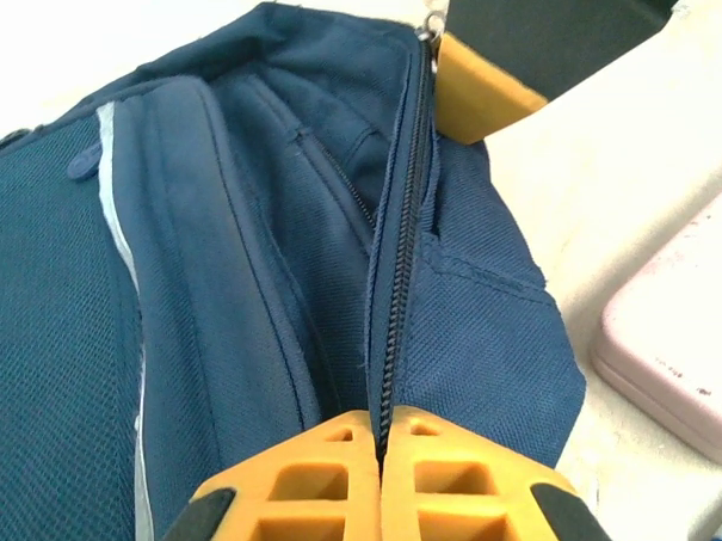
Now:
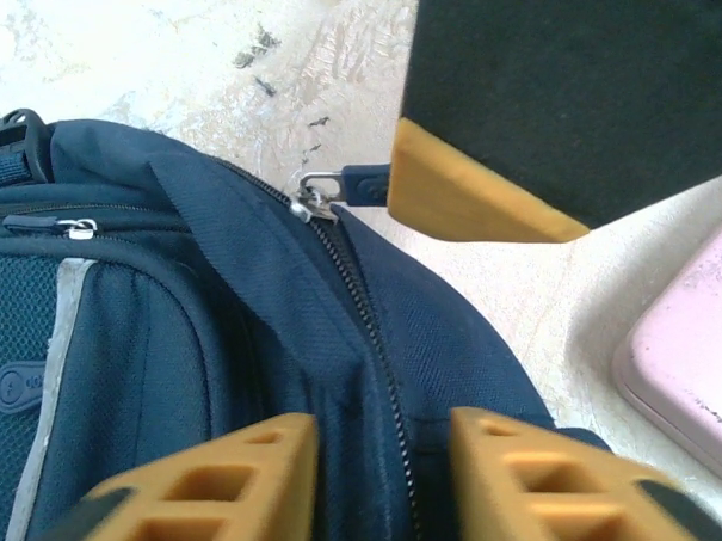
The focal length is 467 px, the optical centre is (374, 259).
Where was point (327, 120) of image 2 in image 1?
hidden
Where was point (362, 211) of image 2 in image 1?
hidden
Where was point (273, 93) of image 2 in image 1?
hidden
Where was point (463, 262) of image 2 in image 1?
hidden
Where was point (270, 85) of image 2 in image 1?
hidden
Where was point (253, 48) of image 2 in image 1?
hidden
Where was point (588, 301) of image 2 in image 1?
[570, 299]
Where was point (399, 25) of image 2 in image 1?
hidden
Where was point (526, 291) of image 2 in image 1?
hidden
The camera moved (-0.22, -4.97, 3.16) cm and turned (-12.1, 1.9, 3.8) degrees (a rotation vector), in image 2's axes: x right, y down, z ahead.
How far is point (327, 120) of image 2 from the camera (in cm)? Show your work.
Same point in image 1: hidden, so can't triangulate
Estimated depth ≈ 24.7 cm
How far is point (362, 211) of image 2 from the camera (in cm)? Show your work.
Same point in image 1: hidden, so can't triangulate
Estimated depth ≈ 22.1 cm
